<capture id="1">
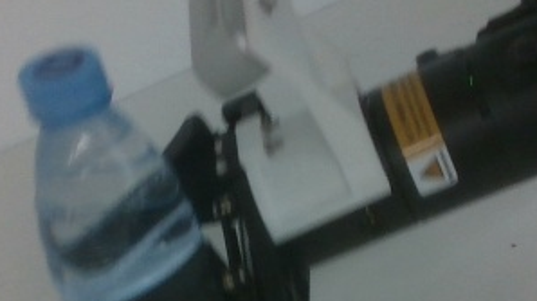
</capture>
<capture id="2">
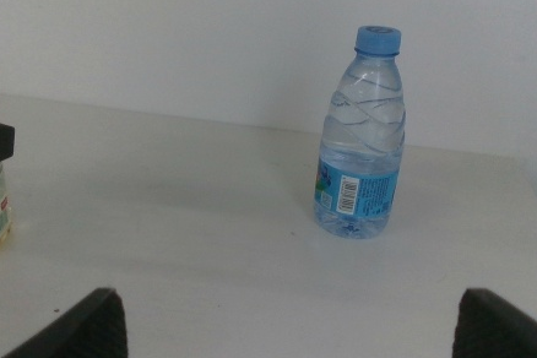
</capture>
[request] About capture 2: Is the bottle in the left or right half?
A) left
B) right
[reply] B) right
